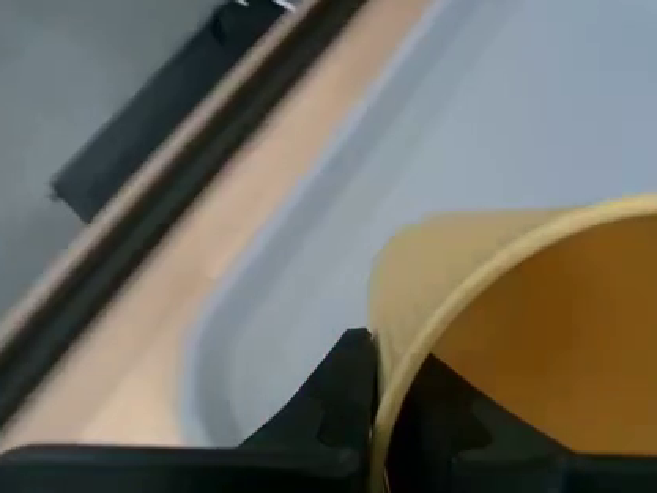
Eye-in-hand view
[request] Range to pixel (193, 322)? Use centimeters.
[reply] 22.6 cm
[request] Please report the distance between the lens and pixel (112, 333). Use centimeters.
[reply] 23.9 cm
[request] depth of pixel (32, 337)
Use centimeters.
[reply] 22.9 cm
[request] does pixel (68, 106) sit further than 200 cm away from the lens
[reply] no
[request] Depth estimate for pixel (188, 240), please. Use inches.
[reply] 10.2 in
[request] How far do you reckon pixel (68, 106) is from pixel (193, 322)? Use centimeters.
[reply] 105.8 cm
